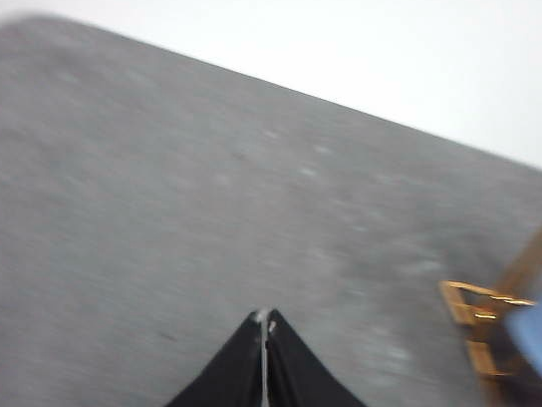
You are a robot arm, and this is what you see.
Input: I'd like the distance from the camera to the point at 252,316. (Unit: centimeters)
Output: 12 cm
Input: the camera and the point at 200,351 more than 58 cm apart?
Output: no
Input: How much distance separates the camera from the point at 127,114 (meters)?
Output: 0.47 m
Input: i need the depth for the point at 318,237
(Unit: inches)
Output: 15 in
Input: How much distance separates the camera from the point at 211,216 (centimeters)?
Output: 36 cm
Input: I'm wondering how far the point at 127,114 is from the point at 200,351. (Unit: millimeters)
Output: 300 mm
